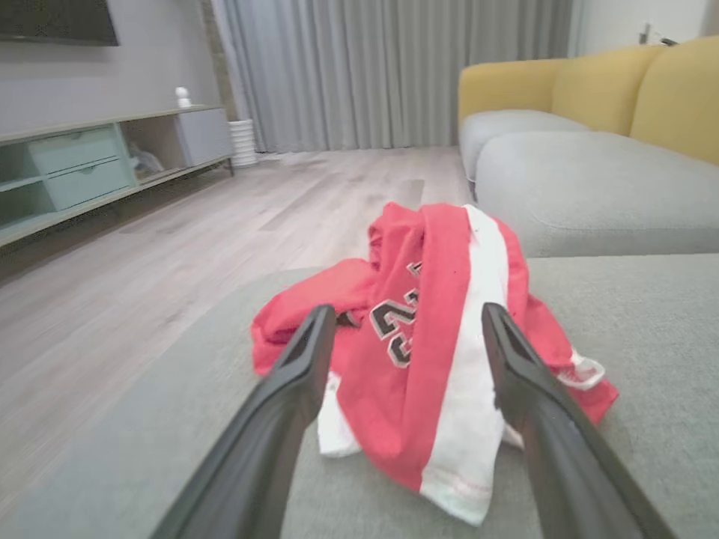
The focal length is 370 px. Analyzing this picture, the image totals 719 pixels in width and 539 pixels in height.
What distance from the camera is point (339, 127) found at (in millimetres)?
3633

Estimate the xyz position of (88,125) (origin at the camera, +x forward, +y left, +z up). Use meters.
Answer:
(1.760, 1.192, 0.636)

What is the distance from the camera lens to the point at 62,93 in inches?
79.72

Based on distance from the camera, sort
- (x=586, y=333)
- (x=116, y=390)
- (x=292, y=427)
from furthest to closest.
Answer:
(x=116, y=390) > (x=586, y=333) > (x=292, y=427)

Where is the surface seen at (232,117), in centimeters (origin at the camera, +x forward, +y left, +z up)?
(313.2, 100.6, 122.6)

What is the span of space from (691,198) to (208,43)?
3.33 m

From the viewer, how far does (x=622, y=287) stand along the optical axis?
31.1 cm

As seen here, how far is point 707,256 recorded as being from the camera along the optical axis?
35.4cm

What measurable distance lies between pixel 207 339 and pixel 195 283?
103.9cm

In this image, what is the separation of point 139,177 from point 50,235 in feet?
1.71

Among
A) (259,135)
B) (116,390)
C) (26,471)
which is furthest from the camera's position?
(259,135)

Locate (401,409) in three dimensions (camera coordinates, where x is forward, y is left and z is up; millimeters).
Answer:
(179, -21, -70)

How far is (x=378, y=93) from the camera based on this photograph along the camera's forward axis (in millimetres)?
3439

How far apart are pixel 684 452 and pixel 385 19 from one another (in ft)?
12.32

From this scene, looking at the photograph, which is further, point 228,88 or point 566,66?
point 228,88

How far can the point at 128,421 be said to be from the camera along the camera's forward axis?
0.908ft

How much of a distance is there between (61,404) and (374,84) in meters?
3.34

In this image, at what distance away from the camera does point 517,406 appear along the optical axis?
0.08 m

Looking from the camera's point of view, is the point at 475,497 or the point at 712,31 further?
the point at 712,31

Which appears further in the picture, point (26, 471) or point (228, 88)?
point (228, 88)

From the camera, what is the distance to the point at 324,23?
3.29m

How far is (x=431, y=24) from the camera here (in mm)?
3118

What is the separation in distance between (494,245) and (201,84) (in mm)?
3431
